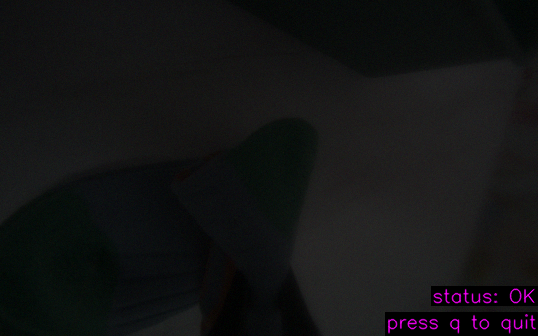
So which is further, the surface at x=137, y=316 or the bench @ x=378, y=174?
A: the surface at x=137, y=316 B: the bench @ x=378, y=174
B: the bench @ x=378, y=174
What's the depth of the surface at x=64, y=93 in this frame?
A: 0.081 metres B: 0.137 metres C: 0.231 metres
A: 0.081 metres
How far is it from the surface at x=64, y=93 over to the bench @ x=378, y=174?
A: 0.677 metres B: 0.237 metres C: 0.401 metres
B: 0.237 metres
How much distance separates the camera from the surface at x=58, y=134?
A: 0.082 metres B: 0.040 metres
A: 0.082 metres
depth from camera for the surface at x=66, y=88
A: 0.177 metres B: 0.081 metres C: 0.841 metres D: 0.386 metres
B: 0.081 metres
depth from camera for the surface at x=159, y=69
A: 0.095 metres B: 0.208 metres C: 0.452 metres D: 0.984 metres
A: 0.095 metres
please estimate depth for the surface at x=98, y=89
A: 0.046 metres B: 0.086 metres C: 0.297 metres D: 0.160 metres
B: 0.086 metres
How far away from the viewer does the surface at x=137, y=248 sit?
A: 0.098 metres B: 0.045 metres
A: 0.098 metres
